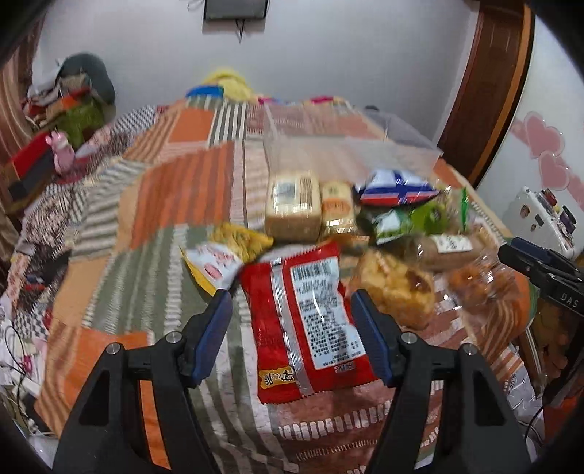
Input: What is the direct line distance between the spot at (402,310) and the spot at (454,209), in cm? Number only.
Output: 18.1
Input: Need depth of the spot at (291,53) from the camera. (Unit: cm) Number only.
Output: 115.8
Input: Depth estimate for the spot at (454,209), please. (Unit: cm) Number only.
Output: 23.9
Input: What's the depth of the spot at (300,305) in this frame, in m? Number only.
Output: 0.155
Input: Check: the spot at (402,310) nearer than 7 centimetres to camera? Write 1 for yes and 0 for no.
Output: 0
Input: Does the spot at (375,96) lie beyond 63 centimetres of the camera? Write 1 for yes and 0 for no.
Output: 1
